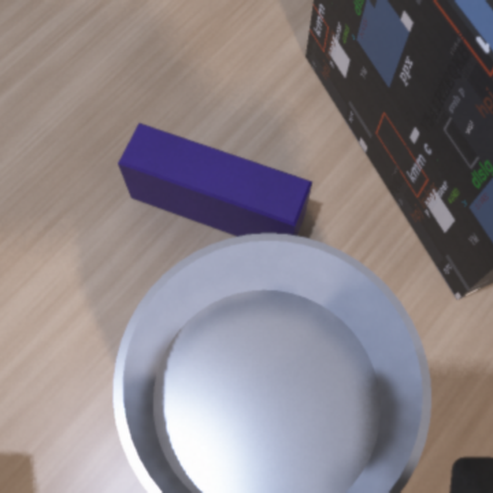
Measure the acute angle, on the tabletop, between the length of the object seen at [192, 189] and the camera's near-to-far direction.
69 deg
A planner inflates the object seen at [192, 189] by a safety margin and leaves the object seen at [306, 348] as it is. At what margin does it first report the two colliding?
10 millimeters
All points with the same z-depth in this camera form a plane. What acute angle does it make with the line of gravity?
69 deg
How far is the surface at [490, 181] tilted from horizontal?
90 deg
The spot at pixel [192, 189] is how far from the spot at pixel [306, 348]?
56 millimeters
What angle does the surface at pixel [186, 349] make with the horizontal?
0 deg
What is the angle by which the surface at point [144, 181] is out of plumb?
0 deg
